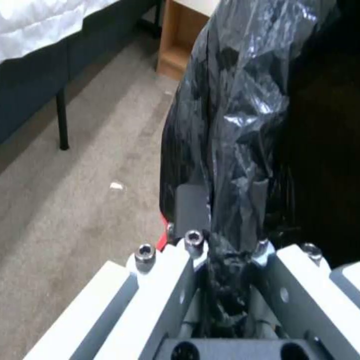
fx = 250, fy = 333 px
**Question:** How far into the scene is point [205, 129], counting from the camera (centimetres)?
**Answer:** 11.3 cm

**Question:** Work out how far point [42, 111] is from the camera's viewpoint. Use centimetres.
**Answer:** 85.5 cm

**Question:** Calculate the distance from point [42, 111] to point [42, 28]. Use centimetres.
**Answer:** 47.6 cm

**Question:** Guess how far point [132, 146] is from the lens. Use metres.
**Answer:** 0.877 m

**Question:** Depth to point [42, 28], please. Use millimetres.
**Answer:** 440 mm

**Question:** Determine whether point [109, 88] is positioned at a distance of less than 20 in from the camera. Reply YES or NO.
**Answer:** NO

